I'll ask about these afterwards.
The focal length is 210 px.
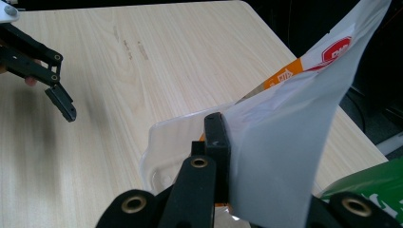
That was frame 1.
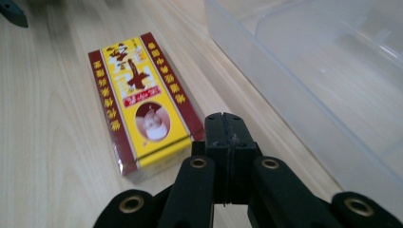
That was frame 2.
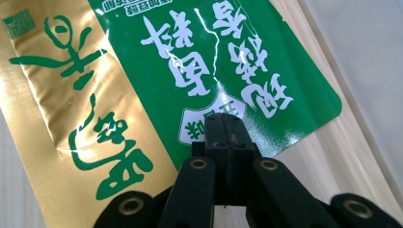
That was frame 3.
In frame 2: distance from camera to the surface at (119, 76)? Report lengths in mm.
162 millimetres
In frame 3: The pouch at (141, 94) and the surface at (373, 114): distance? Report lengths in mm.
137 millimetres
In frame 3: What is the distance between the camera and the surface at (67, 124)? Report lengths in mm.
102 millimetres
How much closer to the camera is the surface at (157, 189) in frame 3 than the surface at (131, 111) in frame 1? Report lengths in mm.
200 millimetres
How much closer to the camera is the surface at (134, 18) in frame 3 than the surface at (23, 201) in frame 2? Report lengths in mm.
24 millimetres
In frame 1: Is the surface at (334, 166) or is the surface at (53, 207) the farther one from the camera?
the surface at (334, 166)
